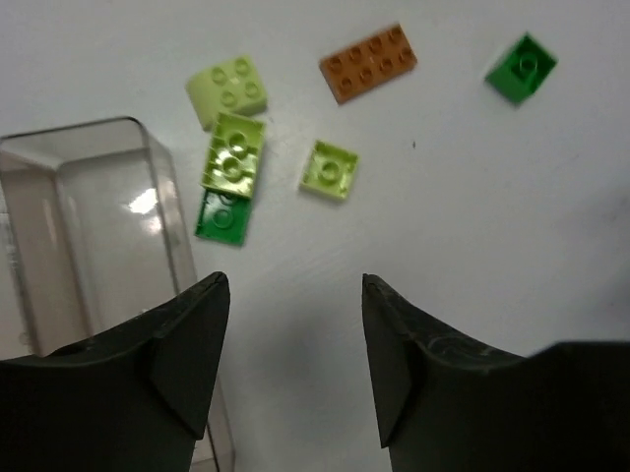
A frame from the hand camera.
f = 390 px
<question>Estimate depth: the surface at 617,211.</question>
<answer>299 millimeters</answer>
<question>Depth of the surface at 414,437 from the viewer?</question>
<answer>77 millimeters</answer>
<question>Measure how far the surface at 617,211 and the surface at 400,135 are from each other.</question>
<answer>185 millimeters</answer>
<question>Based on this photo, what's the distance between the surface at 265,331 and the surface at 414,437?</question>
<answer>203 millimeters</answer>
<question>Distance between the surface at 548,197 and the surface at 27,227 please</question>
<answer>373 millimeters</answer>
